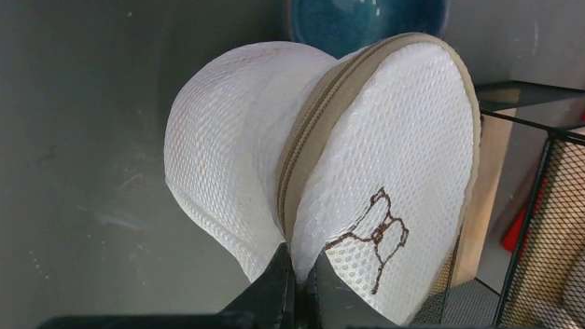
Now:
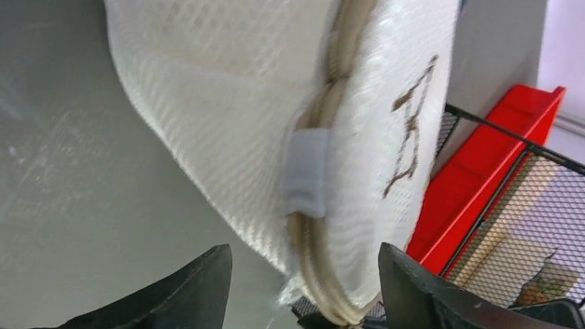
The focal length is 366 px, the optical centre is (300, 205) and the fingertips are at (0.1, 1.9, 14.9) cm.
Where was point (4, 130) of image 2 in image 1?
[133, 238]
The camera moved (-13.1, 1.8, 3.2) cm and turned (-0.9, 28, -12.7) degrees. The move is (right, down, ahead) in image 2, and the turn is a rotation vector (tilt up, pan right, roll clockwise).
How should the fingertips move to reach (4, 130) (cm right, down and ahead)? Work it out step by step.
Match in image 1: (133, 238)
Lens distortion: small
Corrected for the turn = (133, 238) rotated by (0.9, -28, 12.7) degrees = (-181, 164)
Parallax in x = -181 - 4 = -185 px
Pixels from centre = -181 - 300 = -481 px
Depth = (focal length · move right - pixels from centre · move ahead) / parallax = (366 · (-13.1) - (-481) · 3.2) / (-185) = (-4794.6 - (-1539.2)) / (-185) = -3255.4 / (-185) = 17.6 cm
Right of the camera ≈ -14.5 cm
Down from the camera ≈ -3.6 cm
Offset = (right, down, depth) - fingertips = (-14.5, -3.6, 17.6) - (0.1, 1.9, 14.9) = (-14.6, -5.5, 2.7) cm
Would the fingertips close on that exact spot? no
